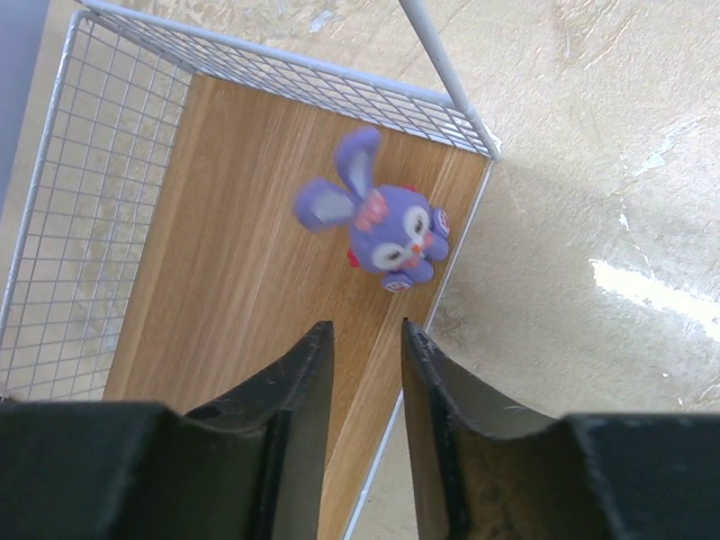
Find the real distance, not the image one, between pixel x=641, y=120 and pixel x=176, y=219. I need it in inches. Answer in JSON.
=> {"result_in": 10.1}
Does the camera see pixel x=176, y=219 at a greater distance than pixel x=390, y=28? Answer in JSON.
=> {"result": true}
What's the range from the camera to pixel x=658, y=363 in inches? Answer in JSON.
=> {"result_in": 7.4}
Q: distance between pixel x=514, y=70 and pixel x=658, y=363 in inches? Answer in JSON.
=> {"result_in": 5.9}
